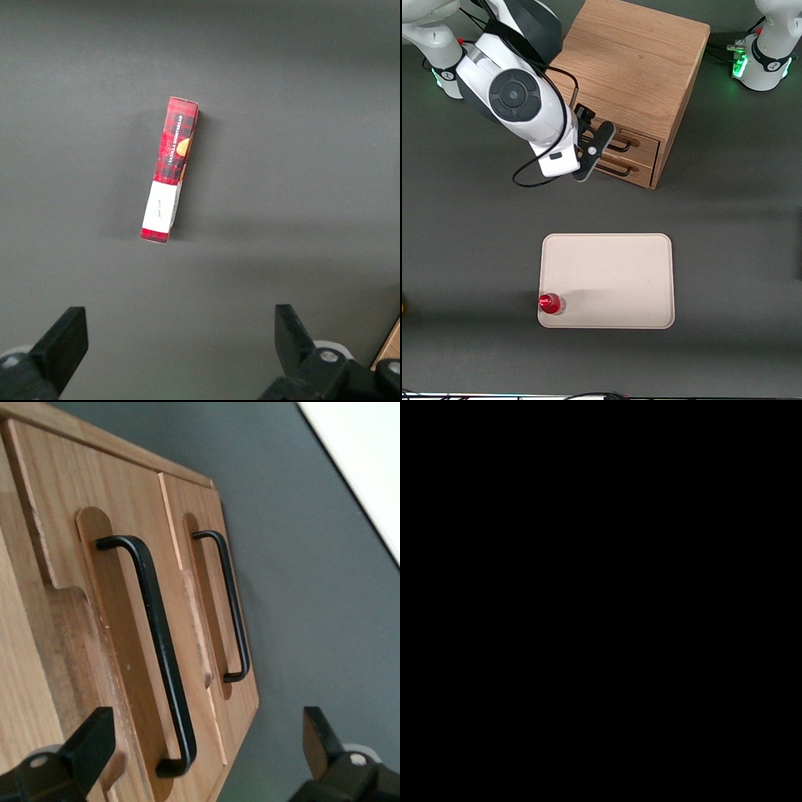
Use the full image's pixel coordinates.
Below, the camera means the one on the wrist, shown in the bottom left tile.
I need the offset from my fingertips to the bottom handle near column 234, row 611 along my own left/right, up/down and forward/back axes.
19 millimetres right / 18 millimetres up / 200 millimetres forward
